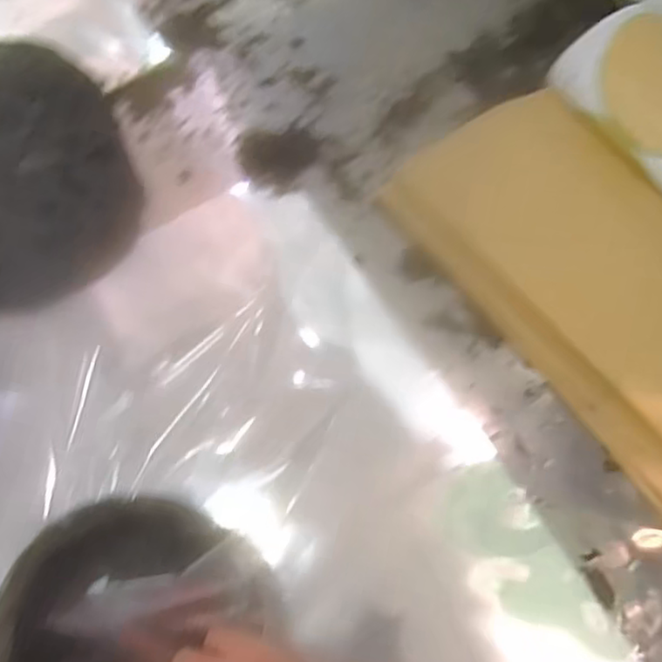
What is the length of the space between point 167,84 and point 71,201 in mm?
151

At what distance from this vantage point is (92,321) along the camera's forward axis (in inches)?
20.66

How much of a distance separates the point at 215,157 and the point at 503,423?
0.341m

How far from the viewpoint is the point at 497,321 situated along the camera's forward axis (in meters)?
0.535

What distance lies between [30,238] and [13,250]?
16 millimetres

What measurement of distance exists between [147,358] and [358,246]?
0.647ft

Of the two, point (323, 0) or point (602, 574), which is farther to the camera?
point (323, 0)

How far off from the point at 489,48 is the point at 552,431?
388 mm

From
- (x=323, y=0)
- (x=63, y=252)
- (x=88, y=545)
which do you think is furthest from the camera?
(x=323, y=0)

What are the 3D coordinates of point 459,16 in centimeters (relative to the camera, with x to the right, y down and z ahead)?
(13.0, -31.0, 68.5)

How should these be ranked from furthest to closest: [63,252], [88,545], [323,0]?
[323,0]
[63,252]
[88,545]

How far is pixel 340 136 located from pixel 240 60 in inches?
5.09

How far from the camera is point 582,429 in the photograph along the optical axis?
1.640 feet

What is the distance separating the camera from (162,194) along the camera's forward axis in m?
0.589

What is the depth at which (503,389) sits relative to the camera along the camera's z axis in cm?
51.0

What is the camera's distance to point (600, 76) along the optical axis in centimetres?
59.0

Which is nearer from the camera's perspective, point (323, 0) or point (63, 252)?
point (63, 252)

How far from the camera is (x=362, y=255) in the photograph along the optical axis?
563 millimetres

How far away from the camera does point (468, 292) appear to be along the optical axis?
1.790 feet

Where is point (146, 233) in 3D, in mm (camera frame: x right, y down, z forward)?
(-152, -79, 574)

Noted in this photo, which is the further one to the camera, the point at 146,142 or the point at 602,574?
the point at 146,142

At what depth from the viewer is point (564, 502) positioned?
1.558 feet

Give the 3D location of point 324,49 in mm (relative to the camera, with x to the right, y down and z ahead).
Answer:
(-4, -270, 671)
